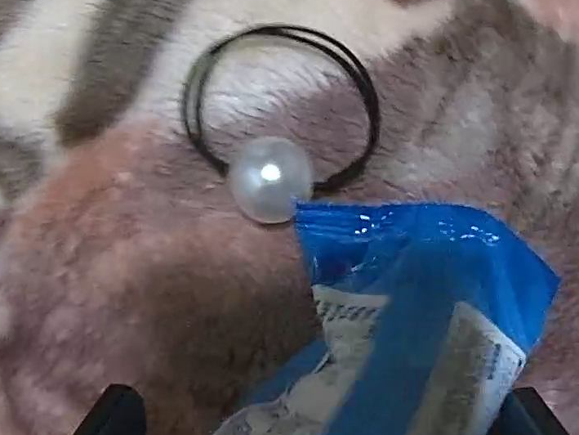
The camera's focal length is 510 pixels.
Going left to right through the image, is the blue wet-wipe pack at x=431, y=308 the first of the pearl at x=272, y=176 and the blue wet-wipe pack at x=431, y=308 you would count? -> no
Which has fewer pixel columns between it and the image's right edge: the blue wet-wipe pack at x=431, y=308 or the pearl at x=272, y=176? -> the blue wet-wipe pack
